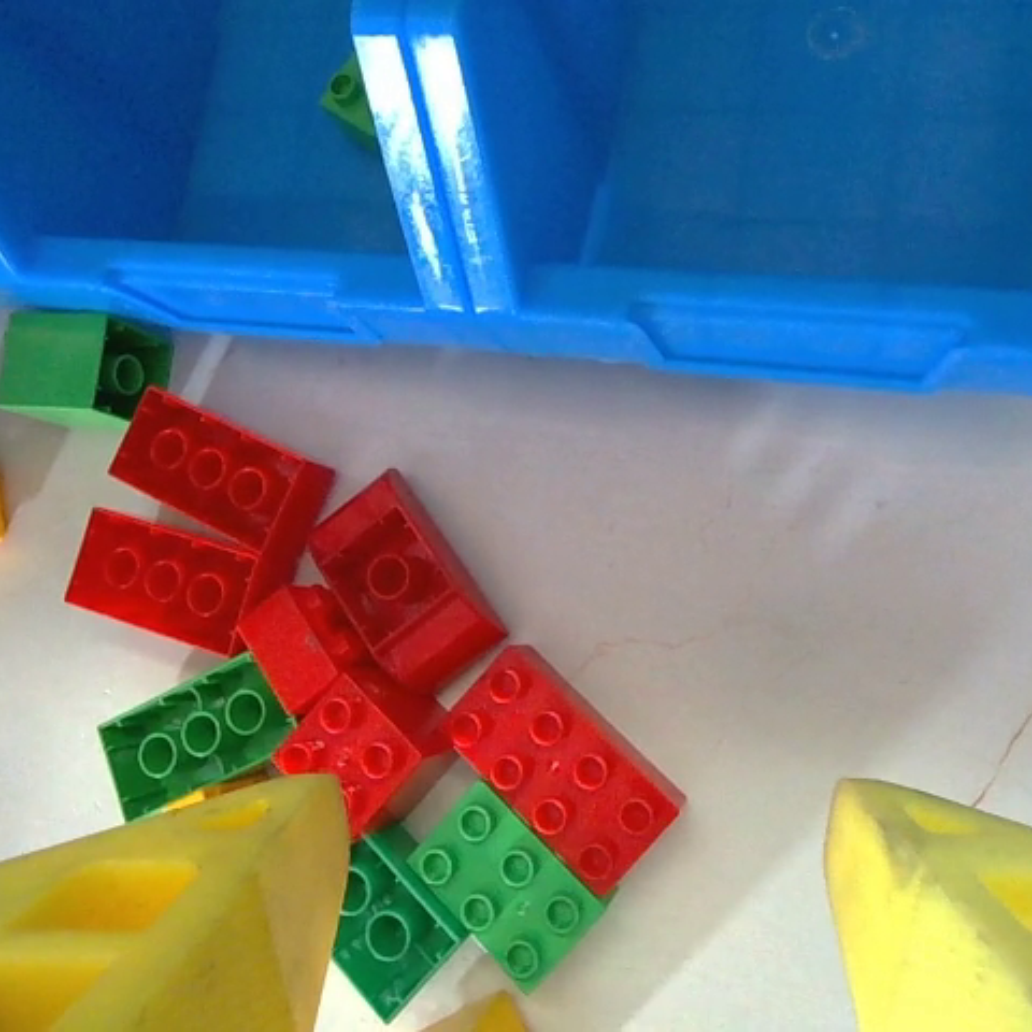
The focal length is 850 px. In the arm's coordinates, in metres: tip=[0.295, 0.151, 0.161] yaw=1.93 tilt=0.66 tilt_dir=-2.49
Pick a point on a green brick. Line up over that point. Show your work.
Green brick: pixel (506, 886)
Spot straight below the gripper: (699, 718)
Error right in the image ≈ -0.050 m
Error up in the image ≈ -0.043 m
Image right, in the arm's axes = (cos(yaw), sin(yaw)) = (cos(1.93), sin(1.93)) = (-0.352, 0.936)
Image up, in the arm's axes = (-sin(yaw), cos(yaw)) = (-0.936, -0.352)
Move = error right × image right + error up × image up = -0.050 × (-0.352, 0.936) + (-0.043) × (-0.936, -0.352) = (0.058, -0.032) m
New position = tip + move = (0.295, 0.151) + (0.058, -0.032) = (0.353, 0.119) m
Distance to move = √(0.058² + (-0.032)²) = 0.066 m
Lined up to begin with (within 0.02 m)? 0.066 ≥ 0.02, so no
